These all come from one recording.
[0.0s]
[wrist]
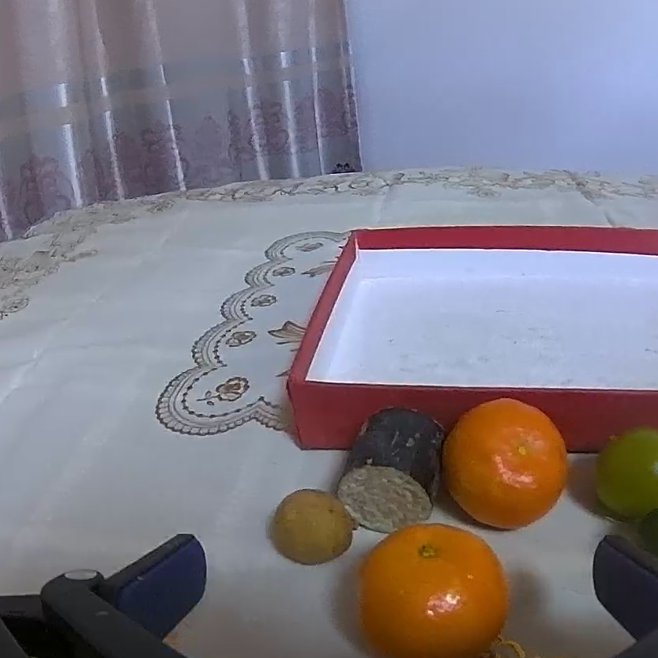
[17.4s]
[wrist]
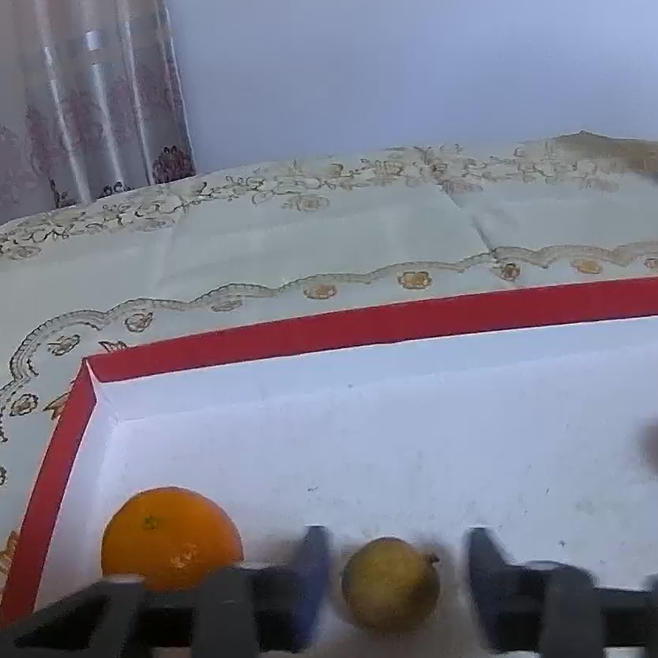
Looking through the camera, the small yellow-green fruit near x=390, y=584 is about 15.2cm away.
